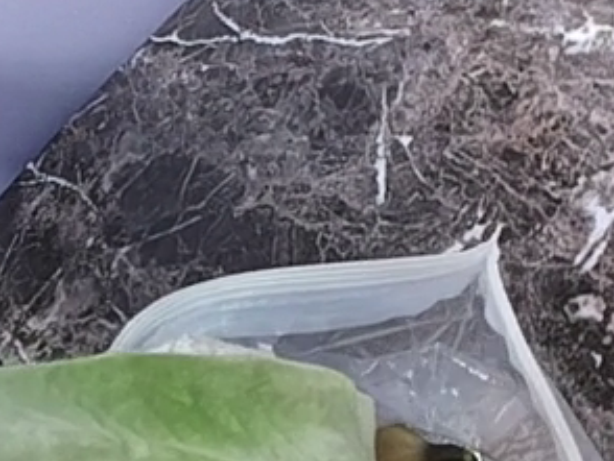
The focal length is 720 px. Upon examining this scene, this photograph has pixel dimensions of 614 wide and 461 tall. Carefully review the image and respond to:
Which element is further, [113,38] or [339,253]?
[113,38]

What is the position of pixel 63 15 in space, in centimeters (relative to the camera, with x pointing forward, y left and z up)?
(62.7, 22.2, 20.7)

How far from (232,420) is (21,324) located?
1.391 feet

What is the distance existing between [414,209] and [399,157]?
0.039 m

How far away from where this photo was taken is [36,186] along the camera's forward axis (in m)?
0.573

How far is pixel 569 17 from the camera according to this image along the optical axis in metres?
0.363

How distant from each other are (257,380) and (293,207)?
300mm

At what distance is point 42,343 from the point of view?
433 mm

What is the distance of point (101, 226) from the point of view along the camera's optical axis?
1.568ft

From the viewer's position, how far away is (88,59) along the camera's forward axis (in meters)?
0.656

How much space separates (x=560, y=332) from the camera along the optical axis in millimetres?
264

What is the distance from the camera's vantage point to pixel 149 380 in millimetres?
79

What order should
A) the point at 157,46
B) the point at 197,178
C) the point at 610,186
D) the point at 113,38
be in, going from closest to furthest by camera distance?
the point at 610,186 < the point at 197,178 < the point at 157,46 < the point at 113,38

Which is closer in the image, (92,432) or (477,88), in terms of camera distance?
(92,432)

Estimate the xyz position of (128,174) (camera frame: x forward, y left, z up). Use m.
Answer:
(0.501, 0.127, 0.041)

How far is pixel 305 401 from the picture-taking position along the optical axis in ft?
0.292

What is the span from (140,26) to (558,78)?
45.6 centimetres

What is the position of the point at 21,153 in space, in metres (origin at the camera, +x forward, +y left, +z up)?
(0.651, 0.273, 0.079)

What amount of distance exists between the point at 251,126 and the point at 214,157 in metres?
0.031

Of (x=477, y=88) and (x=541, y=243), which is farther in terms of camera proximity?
(x=477, y=88)

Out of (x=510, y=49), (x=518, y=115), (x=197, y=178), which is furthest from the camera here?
(x=197, y=178)

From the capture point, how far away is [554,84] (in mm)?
341

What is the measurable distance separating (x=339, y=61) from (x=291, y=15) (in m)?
0.092
